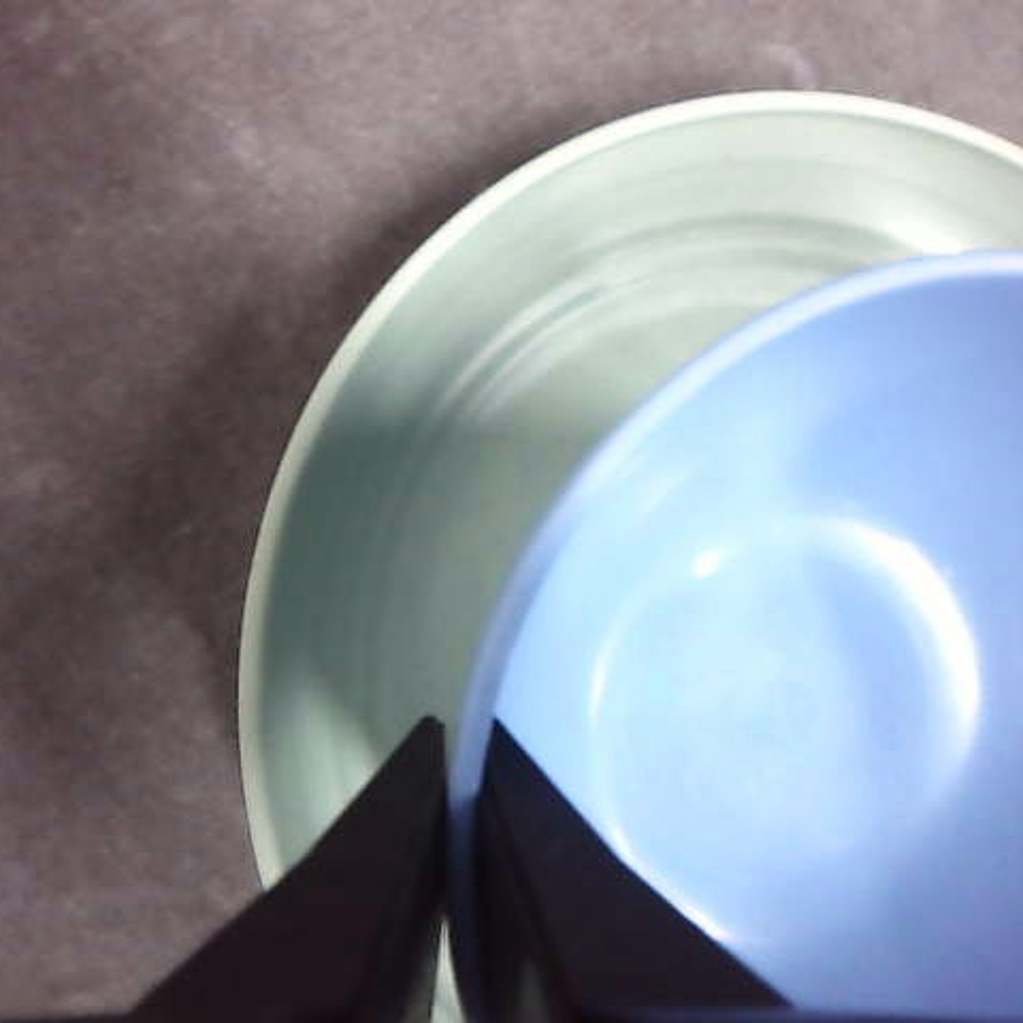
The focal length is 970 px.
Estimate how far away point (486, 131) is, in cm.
18.7
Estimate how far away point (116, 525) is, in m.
0.168
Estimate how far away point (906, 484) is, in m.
0.159
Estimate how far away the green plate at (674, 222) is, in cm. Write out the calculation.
Real size ≈ 15.2 cm
Opposite edges: (243, 635), (950, 122)
Size in pixels = √((950 - 243)² + (635 - 122)²) = 874 px
Depth = focal length × real size / size in pixels = 970 × 15.2 / 874 = 16.9 cm
